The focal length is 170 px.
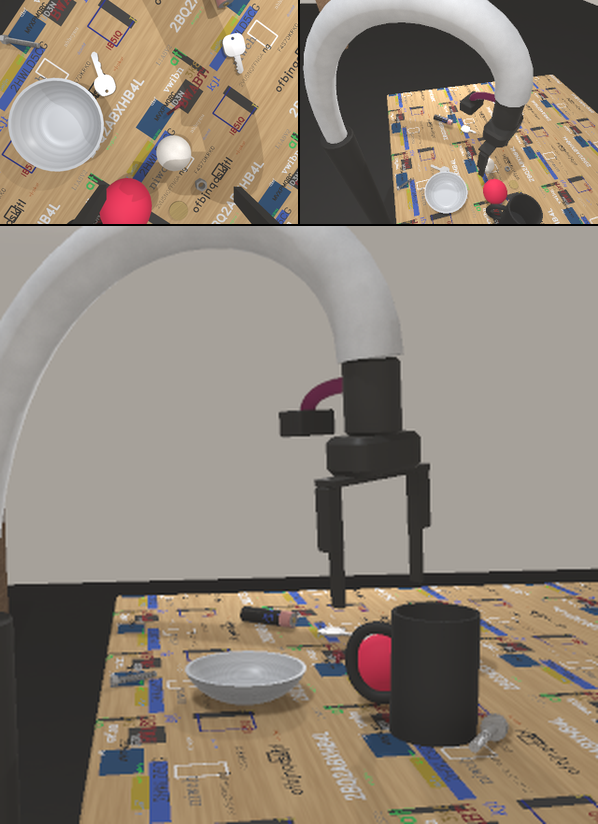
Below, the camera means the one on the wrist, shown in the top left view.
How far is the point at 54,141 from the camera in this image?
0.684ft

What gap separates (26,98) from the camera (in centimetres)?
19.1

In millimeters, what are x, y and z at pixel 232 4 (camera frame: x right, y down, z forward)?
(104, -133, 214)

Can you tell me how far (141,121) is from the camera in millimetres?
215

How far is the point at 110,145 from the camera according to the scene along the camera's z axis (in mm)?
215

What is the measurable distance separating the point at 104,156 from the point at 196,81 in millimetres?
148

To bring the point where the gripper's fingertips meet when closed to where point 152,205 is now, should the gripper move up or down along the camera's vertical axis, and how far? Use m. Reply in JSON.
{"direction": "down", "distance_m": 0.055}

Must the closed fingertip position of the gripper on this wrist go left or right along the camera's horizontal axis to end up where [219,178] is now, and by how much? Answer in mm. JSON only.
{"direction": "right", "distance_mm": 75}

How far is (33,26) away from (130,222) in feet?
0.798

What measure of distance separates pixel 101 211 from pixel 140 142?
83mm

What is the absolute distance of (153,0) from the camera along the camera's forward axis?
210 mm

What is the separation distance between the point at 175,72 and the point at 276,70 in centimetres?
13.1

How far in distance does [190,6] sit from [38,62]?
0.647 ft

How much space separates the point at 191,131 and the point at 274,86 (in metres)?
0.122

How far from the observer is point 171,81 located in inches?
8.46

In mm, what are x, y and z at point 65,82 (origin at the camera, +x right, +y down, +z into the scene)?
(-90, -32, 186)

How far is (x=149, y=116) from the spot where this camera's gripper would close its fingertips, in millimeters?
98

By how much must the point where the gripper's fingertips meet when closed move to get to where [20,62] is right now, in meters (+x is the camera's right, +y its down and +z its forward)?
(-0.171, -0.125, 0.068)

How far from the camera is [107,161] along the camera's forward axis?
0.708 feet

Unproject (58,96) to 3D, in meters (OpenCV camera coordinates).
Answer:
(-0.107, -0.018, 0.204)

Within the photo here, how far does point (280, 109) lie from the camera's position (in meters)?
0.221

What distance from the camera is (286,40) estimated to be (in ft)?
0.716
